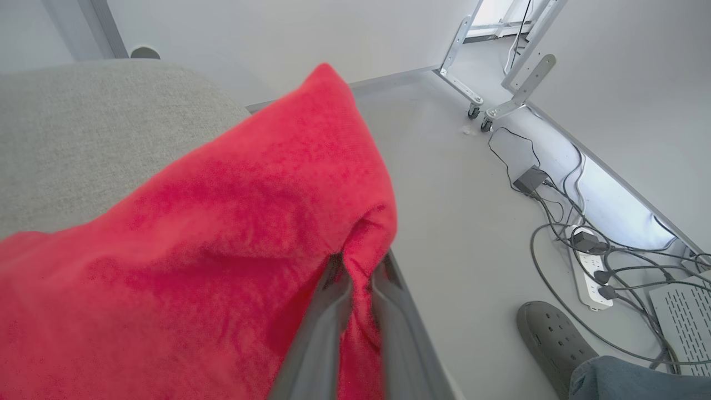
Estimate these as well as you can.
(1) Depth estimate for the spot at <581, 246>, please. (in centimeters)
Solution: The camera is 58.0 cm from the spot at <581, 246>.
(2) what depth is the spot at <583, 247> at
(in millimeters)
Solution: The camera is 580 mm from the spot at <583, 247>.
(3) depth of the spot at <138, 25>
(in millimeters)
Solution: About 389 mm.
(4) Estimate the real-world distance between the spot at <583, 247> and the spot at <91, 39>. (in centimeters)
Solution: Roughly 94.1 cm in a straight line.
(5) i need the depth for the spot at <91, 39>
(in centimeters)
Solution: The depth is 35.1 cm.
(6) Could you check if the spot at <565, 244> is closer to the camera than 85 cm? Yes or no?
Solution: yes
